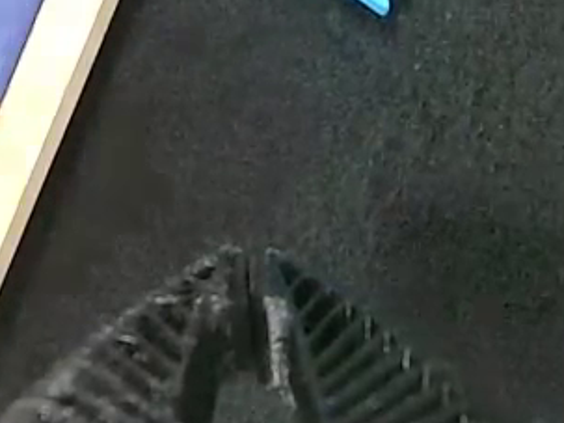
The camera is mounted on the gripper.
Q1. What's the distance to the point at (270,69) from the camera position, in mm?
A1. 159 millimeters

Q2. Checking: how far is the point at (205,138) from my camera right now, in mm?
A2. 160 millimeters

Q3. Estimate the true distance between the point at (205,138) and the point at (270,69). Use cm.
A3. 1.8 centimeters

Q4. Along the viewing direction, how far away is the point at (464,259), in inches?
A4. 6.3 inches

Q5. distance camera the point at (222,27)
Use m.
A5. 0.159 meters

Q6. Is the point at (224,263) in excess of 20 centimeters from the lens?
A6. No

